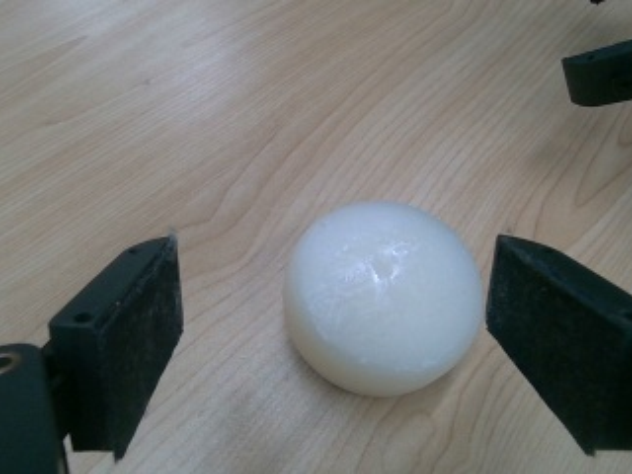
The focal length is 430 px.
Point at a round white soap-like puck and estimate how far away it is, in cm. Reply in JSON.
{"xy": [384, 295], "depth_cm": 13.2}
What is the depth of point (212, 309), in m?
0.170
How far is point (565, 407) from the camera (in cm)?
7.5
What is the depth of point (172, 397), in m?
0.153
